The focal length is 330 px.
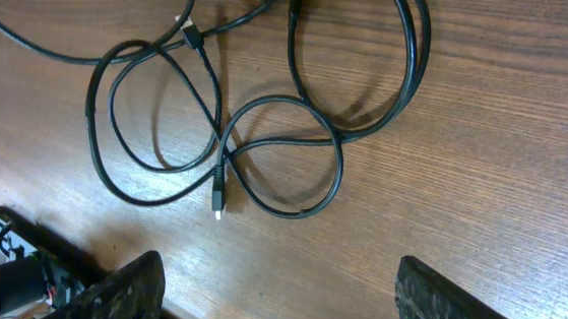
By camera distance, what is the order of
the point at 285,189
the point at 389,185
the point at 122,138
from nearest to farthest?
the point at 389,185 → the point at 285,189 → the point at 122,138

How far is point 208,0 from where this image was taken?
316mm

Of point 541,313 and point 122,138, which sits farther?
point 122,138

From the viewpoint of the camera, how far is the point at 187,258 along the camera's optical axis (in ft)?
1.193

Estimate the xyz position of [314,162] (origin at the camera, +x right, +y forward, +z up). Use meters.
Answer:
(0.026, 0.279, -0.002)

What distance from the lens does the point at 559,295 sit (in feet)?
0.682

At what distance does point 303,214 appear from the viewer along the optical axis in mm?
283

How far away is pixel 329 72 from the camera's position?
0.265 m

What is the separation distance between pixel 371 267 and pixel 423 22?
0.187 metres

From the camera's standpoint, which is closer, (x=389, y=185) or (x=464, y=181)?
(x=464, y=181)

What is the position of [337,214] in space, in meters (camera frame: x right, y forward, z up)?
(0.044, 0.274, -0.046)

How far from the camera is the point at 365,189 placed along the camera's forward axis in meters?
0.261

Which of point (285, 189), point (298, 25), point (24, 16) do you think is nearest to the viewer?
point (298, 25)

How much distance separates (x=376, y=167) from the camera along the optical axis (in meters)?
0.255

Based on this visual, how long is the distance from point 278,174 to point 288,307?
0.124 meters

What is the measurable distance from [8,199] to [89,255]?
0.236 meters

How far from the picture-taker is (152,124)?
0.370m

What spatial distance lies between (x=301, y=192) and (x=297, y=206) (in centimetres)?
1.4

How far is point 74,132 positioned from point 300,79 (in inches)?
13.61

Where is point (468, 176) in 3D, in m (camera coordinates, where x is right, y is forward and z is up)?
(0.126, 0.225, -0.011)

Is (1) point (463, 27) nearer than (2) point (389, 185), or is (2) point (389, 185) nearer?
(1) point (463, 27)

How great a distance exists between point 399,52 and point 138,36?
0.288m

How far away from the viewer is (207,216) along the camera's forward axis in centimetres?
34.3
